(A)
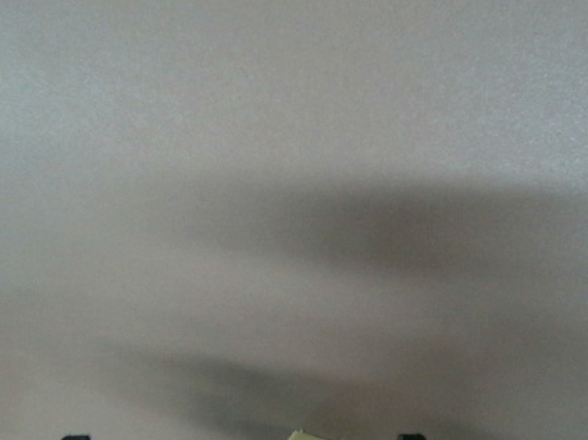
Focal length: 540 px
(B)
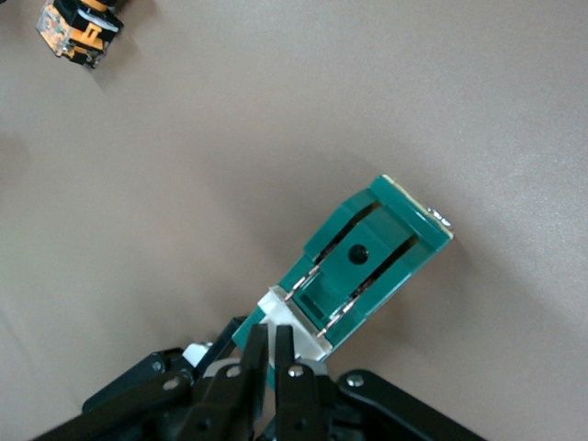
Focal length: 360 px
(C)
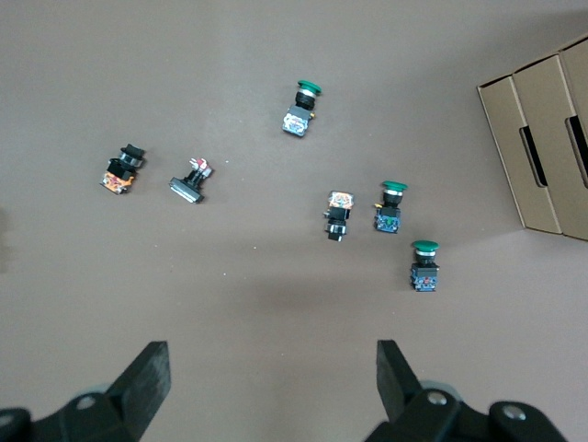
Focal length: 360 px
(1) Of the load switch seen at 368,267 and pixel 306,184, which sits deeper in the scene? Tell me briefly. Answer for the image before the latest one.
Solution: For the load switch seen at 368,267 versus pixel 306,184, the deeper object is pixel 306,184.
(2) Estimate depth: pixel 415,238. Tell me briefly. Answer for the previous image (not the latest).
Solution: Seen from the camera, pixel 415,238 lies at a depth of 15.5 cm.
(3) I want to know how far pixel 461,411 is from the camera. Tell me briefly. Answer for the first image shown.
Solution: Seen from the camera, pixel 461,411 lies at a depth of 20.0 cm.
